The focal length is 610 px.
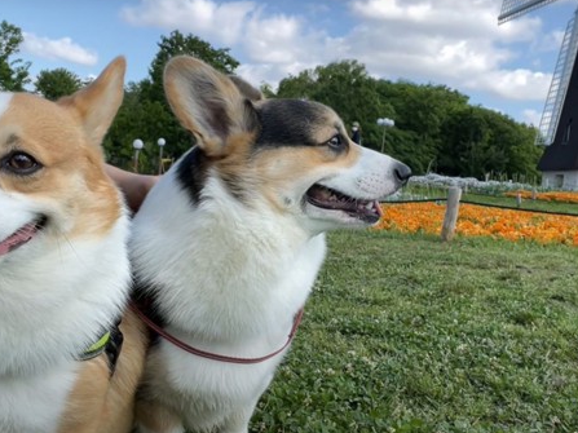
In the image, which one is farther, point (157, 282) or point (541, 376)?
point (541, 376)

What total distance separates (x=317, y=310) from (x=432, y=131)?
49.9 m

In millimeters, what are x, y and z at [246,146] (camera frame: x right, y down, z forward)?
(-158, -260, 2280)

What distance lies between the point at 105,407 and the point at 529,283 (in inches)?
188

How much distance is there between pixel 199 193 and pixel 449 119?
5440cm

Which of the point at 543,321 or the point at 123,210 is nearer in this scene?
the point at 123,210

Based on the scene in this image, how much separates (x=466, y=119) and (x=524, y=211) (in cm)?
4489

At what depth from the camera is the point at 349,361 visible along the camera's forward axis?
134 inches

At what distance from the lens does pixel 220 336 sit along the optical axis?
6.72 ft

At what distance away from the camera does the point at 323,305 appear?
15.3ft

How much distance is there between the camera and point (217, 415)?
2172 mm

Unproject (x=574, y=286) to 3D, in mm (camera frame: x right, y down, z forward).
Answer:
(2704, 661, 5622)

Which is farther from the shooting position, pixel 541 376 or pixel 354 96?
pixel 354 96

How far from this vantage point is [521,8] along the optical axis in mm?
32218

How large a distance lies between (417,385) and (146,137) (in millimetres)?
33708

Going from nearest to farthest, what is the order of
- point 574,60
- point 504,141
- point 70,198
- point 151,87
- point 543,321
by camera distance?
point 70,198, point 543,321, point 574,60, point 151,87, point 504,141

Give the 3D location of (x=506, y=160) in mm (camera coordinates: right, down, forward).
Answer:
(19047, -4877, 52419)

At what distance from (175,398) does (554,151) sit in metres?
33.1

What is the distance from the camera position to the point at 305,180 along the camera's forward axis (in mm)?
2313

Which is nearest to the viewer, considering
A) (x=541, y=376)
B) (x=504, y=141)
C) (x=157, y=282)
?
(x=157, y=282)

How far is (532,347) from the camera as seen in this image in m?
3.77

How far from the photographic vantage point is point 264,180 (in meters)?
2.22

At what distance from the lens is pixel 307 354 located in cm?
353
